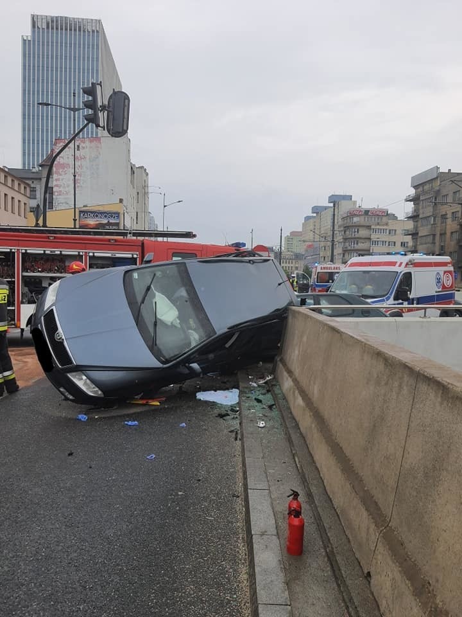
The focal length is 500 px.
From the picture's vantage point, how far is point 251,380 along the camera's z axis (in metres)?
7.67

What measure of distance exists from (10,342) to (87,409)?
25.1 feet

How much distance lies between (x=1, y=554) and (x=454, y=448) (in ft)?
8.79

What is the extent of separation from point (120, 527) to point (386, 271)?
41.3 ft

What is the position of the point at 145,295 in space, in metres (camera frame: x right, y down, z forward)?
(-1.15, -0.17, 6.73)

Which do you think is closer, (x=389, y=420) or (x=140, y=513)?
(x=389, y=420)

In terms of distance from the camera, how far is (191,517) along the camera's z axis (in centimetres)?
355

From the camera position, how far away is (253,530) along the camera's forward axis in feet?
10.3

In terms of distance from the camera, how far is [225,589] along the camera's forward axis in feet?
8.98

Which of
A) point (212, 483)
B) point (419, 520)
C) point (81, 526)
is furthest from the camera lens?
point (212, 483)

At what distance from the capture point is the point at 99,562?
2.97 metres

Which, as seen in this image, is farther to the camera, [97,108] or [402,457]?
[97,108]

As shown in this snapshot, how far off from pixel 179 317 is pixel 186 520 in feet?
11.6

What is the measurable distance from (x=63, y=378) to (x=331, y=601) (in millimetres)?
4283

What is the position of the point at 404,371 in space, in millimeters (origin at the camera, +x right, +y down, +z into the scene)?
(879, 320, 2531)

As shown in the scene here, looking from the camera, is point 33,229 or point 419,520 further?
point 33,229

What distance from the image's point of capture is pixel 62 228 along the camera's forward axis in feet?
45.3

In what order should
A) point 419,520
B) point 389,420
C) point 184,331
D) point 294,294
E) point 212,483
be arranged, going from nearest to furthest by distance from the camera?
1. point 419,520
2. point 389,420
3. point 212,483
4. point 184,331
5. point 294,294

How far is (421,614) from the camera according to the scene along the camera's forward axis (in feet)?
6.07

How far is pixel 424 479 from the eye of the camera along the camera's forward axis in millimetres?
2074

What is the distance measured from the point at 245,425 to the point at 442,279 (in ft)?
42.0

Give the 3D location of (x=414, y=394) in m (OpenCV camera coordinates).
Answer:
(0.86, 0.41, 2.35)

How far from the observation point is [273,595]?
8.19 feet
